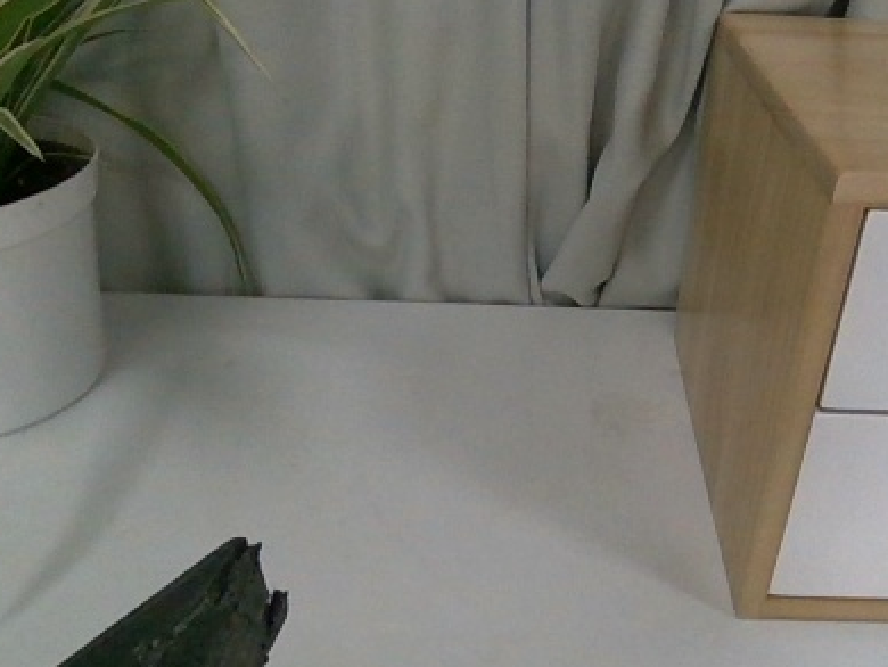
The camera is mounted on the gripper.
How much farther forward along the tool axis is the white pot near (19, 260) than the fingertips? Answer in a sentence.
In the gripper's forward direction, the gap from the tips to the white pot near (19, 260) measures 13 inches.
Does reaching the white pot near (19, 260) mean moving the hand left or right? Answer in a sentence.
From the hand's current position, the white pot near (19, 260) is to the left.
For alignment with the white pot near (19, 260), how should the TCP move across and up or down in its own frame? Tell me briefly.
You'd move 11 inches to the left and 4 inches down.
